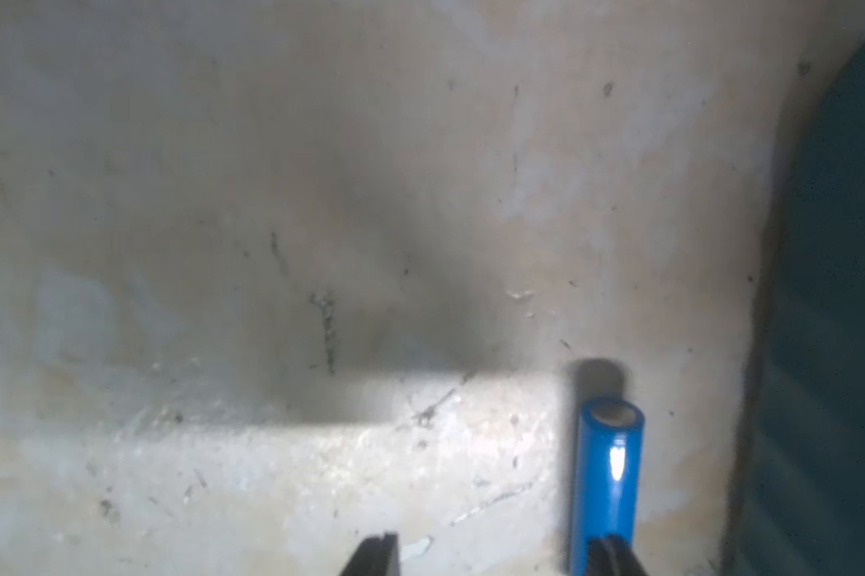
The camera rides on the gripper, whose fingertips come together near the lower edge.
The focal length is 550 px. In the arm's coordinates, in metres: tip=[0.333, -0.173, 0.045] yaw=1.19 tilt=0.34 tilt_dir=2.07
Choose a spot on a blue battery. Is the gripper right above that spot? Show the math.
Blue battery: at (609, 472)
Where the gripper would land: (481, 459)
Error right in the picture ~ 0.025 m
Error up in the picture ~ 0.001 m
Picture right, in the arm's axes = (cos(yaw), sin(yaw)) = (cos(1.19), sin(1.19)) = (0.372, 0.928)
Picture up, in the arm's axes = (-sin(yaw), cos(yaw)) = (-0.928, 0.372)
Move = error right * picture right + error up * picture up = 0.025 * (0.372, 0.928) + 0.001 * (-0.928, 0.372) = (0.008, 0.024) m
New position = tip + move = (0.333, -0.173) + (0.008, 0.024) = (0.341, -0.149) m
Length of the move = sqrt(0.008**2 + 0.024**2) = 0.025 m
Lined up (within 0.02 m)? 0.025 >= 0.02, so no
